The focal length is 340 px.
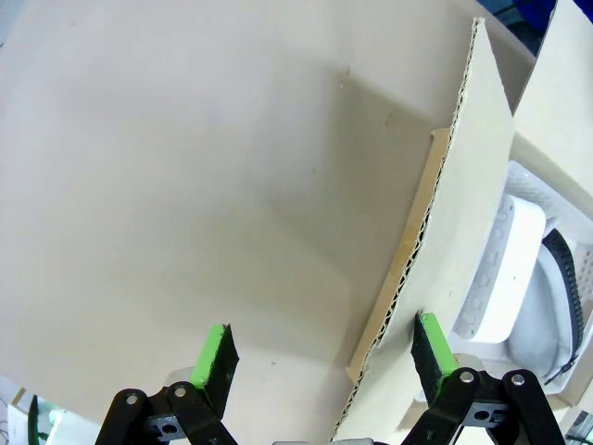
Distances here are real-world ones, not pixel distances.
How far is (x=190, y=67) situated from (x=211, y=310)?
207 millimetres

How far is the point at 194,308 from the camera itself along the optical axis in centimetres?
28.1

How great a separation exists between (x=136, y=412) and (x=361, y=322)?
261mm

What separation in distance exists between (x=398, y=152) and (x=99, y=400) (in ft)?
1.285

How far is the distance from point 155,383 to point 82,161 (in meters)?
0.217

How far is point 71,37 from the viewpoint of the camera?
0.213 m

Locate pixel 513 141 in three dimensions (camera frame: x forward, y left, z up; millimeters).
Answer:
(214, -166, 66)

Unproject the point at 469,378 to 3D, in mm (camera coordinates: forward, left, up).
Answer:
(91, -56, -49)

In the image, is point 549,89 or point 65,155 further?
point 65,155

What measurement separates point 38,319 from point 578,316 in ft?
1.834

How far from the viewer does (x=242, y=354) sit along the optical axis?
299mm

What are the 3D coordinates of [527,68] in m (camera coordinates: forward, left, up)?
(0.307, -0.282, 0.194)

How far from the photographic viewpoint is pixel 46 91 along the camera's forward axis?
0.713ft

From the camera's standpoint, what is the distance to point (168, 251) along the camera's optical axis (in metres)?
0.267

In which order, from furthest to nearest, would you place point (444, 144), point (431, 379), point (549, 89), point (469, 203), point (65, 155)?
point (444, 144) → point (65, 155) → point (549, 89) → point (469, 203) → point (431, 379)

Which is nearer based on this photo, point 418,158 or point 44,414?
point 418,158

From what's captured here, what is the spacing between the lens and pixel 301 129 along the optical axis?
0.270 m

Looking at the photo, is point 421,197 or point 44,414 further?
point 44,414

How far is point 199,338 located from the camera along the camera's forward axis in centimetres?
28.7

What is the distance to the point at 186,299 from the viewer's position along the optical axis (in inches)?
10.95

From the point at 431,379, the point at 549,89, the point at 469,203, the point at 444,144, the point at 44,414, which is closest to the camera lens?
the point at 431,379

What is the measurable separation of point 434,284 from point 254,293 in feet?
0.599

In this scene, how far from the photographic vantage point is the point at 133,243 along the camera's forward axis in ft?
0.851
